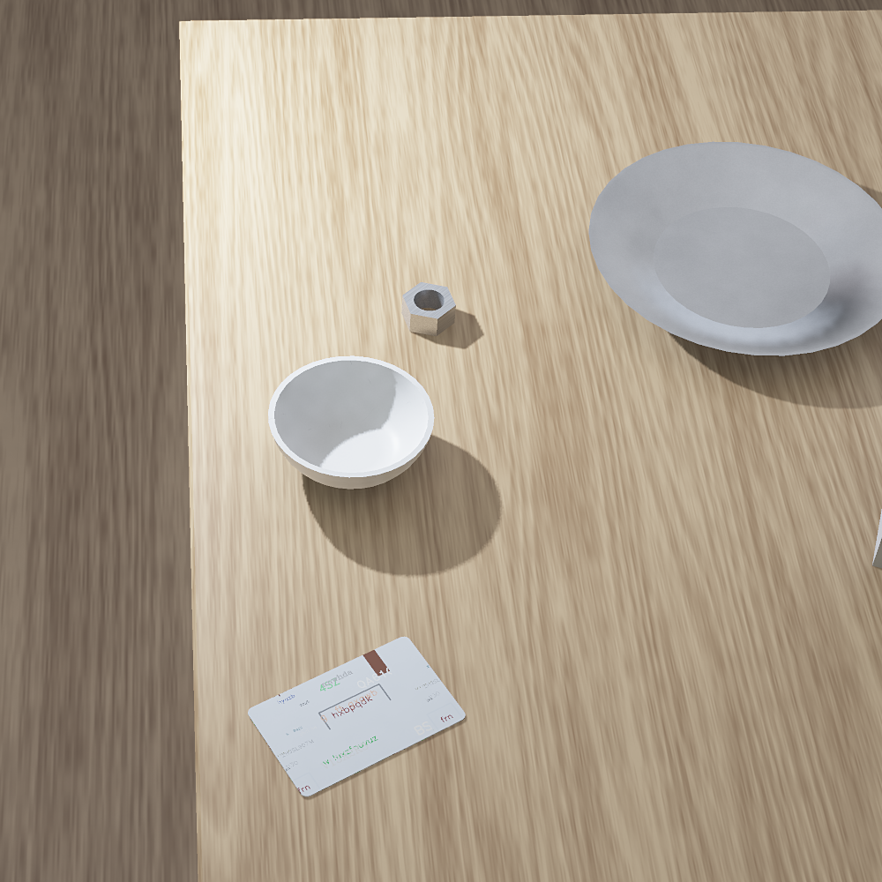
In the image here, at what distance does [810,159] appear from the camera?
1.168 meters

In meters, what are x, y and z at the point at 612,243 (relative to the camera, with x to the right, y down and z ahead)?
(0.096, -0.110, 1.117)

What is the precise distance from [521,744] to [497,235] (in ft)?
1.131

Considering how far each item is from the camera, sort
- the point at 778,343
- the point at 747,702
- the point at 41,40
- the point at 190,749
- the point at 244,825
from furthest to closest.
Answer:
the point at 41,40, the point at 190,749, the point at 778,343, the point at 747,702, the point at 244,825

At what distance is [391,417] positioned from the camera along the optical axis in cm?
102.9

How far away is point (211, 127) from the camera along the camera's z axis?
1191 millimetres

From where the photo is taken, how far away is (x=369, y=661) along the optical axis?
3.063ft

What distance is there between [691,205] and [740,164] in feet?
0.136

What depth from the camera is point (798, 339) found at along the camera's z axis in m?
1.076

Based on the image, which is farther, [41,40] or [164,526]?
[41,40]

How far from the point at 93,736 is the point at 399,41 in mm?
692

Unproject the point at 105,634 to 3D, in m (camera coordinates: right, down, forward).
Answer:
(-0.290, 0.168, 1.733)

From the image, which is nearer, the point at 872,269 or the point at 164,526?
the point at 872,269

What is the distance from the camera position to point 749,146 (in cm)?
117.2

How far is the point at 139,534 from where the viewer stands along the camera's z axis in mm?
1809

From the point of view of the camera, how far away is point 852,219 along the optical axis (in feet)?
3.752

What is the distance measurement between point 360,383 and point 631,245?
0.633 ft
